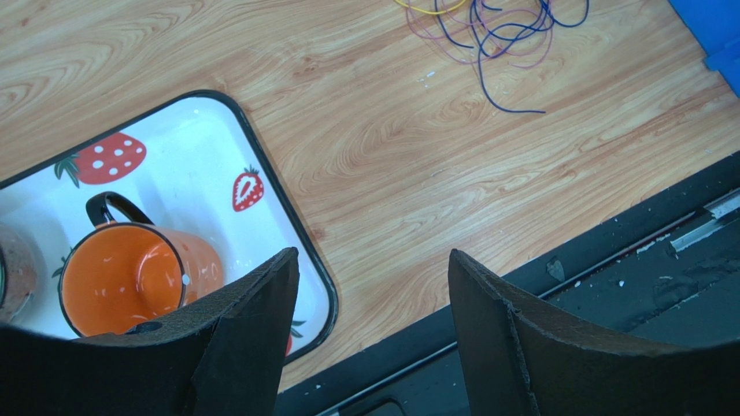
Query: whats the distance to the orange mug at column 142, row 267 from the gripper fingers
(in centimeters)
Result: The orange mug at column 142, row 267 lies roughly 28.2 centimeters from the fingertips.
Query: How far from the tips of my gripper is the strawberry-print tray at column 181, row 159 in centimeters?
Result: The gap from the gripper tips to the strawberry-print tray is around 28.8 centimeters.
